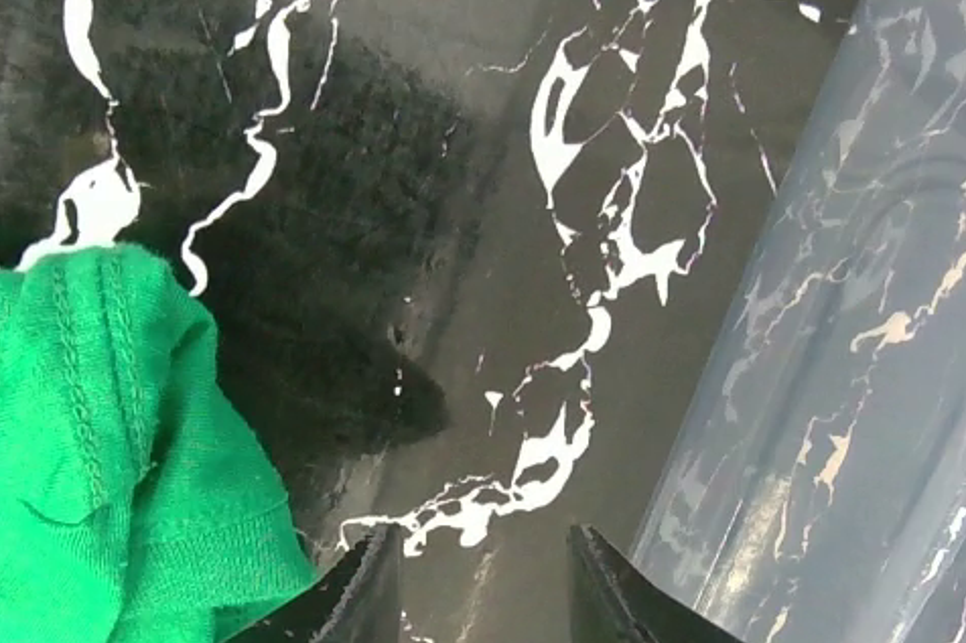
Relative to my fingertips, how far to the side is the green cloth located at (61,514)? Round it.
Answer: 6 cm left
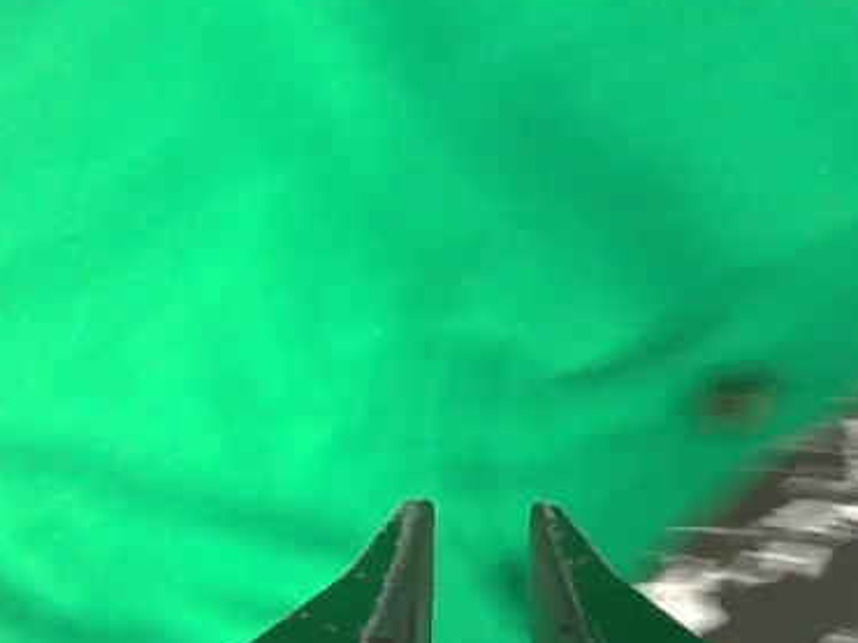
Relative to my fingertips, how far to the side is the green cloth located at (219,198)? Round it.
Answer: 6 cm left
